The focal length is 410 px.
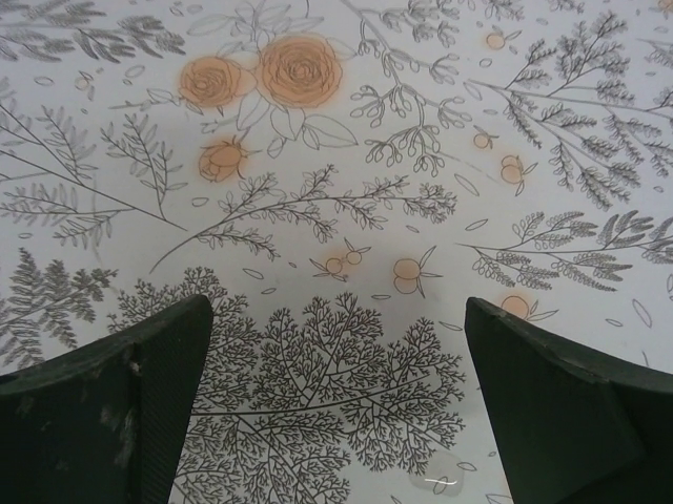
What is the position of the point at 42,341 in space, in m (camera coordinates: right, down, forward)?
(-0.114, 0.035, 0.160)

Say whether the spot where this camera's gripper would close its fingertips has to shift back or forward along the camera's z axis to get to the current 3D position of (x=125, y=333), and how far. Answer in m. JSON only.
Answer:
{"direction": "back", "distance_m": 0.044}

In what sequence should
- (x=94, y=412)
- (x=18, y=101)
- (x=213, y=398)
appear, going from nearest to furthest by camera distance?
1. (x=94, y=412)
2. (x=213, y=398)
3. (x=18, y=101)

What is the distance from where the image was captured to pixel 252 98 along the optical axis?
18.7 cm

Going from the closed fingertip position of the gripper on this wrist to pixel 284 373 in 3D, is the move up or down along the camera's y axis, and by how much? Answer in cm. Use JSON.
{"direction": "down", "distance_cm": 2.9}

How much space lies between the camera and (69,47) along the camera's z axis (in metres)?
0.19

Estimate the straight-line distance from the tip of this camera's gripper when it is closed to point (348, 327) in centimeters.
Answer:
2.2

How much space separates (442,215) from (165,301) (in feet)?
0.40

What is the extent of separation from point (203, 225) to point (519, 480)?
142 millimetres

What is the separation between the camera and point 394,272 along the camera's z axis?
173mm

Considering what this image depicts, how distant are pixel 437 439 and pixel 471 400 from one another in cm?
2.0

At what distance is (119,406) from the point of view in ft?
0.29

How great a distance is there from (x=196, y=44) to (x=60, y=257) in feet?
0.37

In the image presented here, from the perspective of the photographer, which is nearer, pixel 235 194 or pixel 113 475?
pixel 113 475

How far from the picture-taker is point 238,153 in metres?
0.18

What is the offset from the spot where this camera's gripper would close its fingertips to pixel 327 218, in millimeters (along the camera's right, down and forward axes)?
(-3, -33, 27)

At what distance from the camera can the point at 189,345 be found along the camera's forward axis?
5.09 inches

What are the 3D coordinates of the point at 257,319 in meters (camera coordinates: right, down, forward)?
(-0.030, 0.027, 0.166)

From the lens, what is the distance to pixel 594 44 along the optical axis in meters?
0.20

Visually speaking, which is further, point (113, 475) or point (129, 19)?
point (129, 19)

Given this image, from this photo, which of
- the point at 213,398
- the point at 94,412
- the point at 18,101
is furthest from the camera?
the point at 18,101

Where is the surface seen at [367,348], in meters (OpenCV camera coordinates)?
(0.014, 0.038, 0.166)

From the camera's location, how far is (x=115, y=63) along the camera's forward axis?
0.616 ft

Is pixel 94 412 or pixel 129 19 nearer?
pixel 94 412

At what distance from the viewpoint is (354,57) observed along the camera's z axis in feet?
0.64

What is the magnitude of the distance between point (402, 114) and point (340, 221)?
0.193 feet

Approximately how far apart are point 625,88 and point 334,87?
14.1 centimetres
